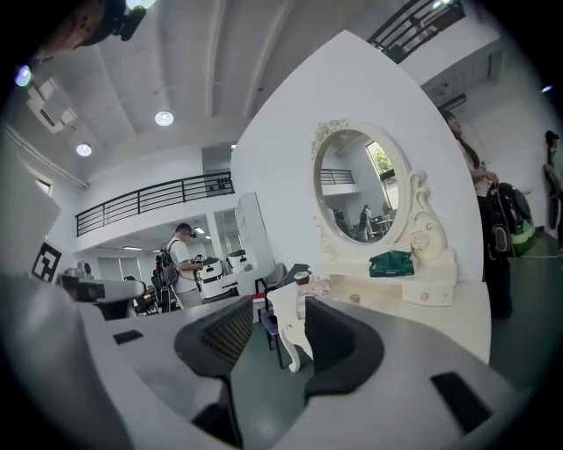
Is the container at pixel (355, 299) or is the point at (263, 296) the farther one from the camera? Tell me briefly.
I think the point at (263, 296).
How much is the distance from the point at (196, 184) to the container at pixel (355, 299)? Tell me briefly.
~179.9 inches
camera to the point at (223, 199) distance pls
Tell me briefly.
I'd say 140.9 inches.
